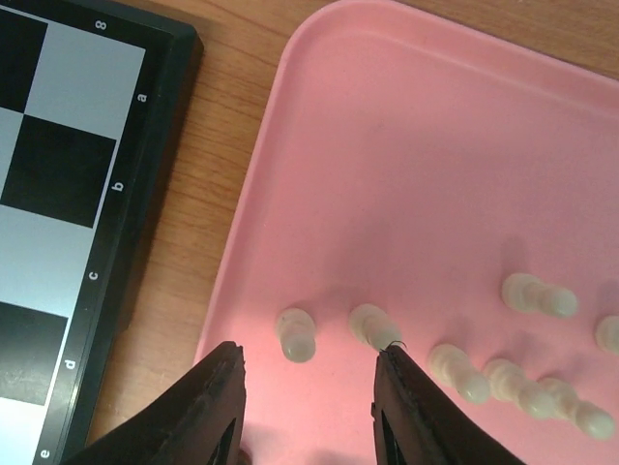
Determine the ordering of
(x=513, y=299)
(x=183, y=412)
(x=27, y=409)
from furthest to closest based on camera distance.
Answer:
(x=513, y=299), (x=27, y=409), (x=183, y=412)

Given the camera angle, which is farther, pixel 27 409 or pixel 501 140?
pixel 501 140

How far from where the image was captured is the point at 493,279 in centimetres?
15.7

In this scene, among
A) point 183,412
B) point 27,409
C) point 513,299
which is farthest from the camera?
point 513,299

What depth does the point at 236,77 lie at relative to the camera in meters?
0.15

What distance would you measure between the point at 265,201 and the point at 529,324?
0.12m

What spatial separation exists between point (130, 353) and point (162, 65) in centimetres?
10.8

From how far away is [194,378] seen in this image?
0.07m

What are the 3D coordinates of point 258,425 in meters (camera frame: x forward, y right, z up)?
(0.150, -0.020, -0.077)

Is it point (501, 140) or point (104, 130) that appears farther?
point (501, 140)

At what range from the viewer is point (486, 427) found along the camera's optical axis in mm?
158

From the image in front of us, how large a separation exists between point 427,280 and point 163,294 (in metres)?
0.10

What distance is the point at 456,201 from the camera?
0.507 ft

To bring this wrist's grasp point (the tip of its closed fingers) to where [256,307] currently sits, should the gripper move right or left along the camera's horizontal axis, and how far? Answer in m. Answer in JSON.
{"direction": "left", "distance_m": 0.022}

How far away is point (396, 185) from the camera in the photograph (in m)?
0.15

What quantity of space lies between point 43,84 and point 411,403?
147 mm

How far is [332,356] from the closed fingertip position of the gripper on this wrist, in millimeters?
59

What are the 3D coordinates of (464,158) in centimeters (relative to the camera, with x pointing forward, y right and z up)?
(15.4, 6.3, 3.0)

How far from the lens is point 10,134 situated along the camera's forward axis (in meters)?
0.13

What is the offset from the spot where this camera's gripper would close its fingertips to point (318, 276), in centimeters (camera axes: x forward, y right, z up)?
(5.5, 0.2, 1.6)

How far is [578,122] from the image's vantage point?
0.520 feet

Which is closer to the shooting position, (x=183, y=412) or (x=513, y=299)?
(x=183, y=412)

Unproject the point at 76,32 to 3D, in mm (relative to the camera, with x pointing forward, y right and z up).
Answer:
(128, -79, 68)

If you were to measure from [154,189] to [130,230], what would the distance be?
0.054 ft

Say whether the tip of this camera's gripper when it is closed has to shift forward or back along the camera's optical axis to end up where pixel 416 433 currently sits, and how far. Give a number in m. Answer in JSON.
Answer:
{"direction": "back", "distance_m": 0.034}

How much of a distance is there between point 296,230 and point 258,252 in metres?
0.02

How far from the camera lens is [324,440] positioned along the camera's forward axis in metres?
0.15
